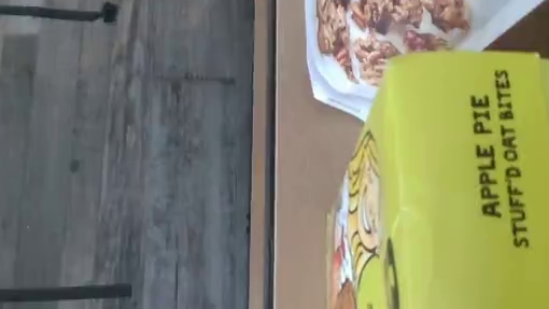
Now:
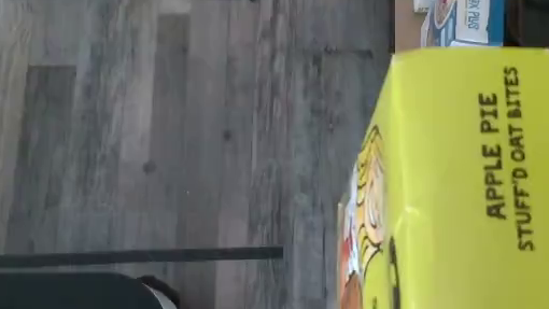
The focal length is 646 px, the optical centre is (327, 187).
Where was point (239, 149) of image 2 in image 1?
[88, 179]
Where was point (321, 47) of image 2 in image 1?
[181, 74]
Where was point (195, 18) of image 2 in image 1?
[44, 40]
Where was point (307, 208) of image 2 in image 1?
[160, 242]
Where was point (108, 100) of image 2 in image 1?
out of view
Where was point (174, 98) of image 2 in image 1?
[18, 125]
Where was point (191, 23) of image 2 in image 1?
[39, 45]
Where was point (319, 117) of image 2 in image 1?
[176, 146]
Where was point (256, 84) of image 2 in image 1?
[109, 111]
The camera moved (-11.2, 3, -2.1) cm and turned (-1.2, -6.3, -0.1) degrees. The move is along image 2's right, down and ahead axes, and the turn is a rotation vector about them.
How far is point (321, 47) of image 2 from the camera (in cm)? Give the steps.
In image 1: (181, 74)
Lens distortion: small
Corrected for the turn = (181, 74) rotated by (1.2, 6.3, 0.1) degrees = (254, 62)
Shift in x = 254 - 321 = -67 px
Pixels from centre = 254 - 327 = -73 px
Depth = (focal length * move right - pixels from centre * move ahead) / shift = (646 * (-11.2) - (-73) * (-2.1)) / (-67) = (-7235.2 - 153.3) / (-67) = -7388.5 / (-67) = 110.3 cm
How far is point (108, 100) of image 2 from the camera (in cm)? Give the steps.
In image 1: out of view, so can't triangulate
Depth by eye: about 108.3 cm
